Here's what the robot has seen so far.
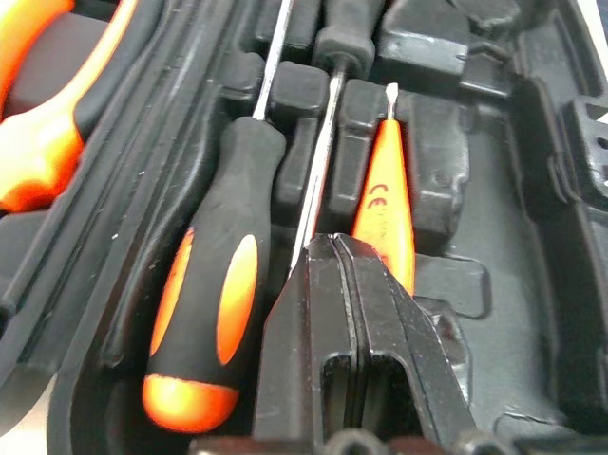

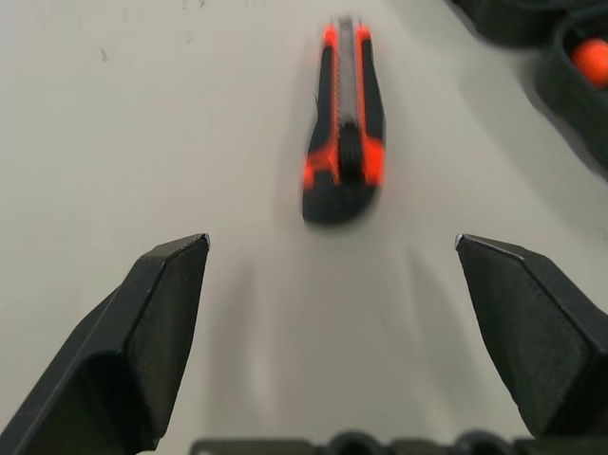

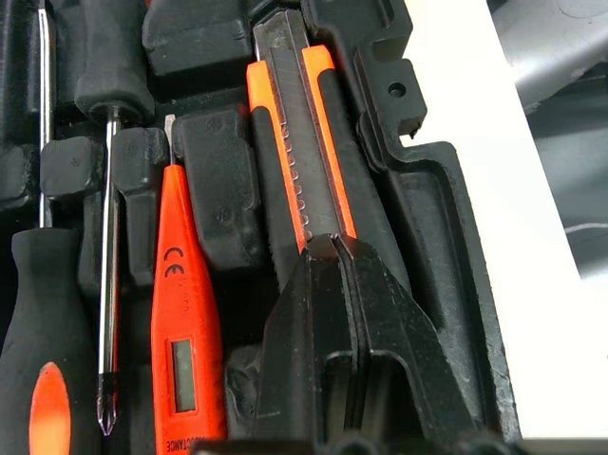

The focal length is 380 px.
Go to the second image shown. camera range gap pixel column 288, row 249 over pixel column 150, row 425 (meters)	0.095
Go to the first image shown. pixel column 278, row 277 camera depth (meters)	0.107
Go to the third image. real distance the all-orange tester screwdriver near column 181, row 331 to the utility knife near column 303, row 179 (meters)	0.053
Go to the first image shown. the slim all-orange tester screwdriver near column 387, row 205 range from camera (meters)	0.108
